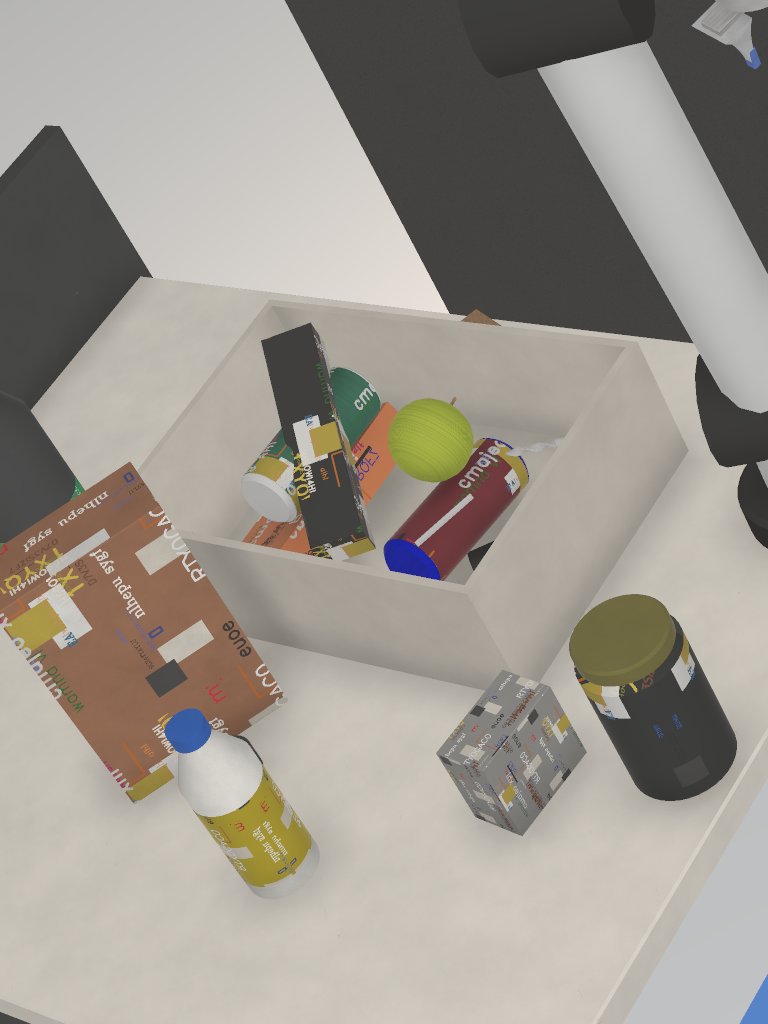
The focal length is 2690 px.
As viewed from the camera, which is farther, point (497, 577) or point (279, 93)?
point (279, 93)

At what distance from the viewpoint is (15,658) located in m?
2.28

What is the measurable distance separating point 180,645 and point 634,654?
40.6 cm

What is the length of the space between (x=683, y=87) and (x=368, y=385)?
547 millimetres

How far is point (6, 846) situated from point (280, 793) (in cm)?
29.6

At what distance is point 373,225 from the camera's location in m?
3.92

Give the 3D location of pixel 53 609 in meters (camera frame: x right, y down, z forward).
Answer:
(-0.242, 0.071, 1.971)

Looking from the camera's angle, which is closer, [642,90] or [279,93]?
[642,90]

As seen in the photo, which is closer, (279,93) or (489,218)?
(489,218)

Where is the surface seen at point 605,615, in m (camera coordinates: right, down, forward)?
(0.150, 0.070, 1.820)

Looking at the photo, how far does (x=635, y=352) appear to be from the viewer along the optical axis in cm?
204.3

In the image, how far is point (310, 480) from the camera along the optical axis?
2.10 m

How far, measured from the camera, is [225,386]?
7.367 feet

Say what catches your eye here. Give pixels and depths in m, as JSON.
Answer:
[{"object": "bottle", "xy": [241, 807], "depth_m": 1.896}]

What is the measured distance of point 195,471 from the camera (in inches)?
87.86

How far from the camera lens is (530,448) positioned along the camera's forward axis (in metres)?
2.10

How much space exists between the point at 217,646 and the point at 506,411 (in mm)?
332

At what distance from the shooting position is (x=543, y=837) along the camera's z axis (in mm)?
1896
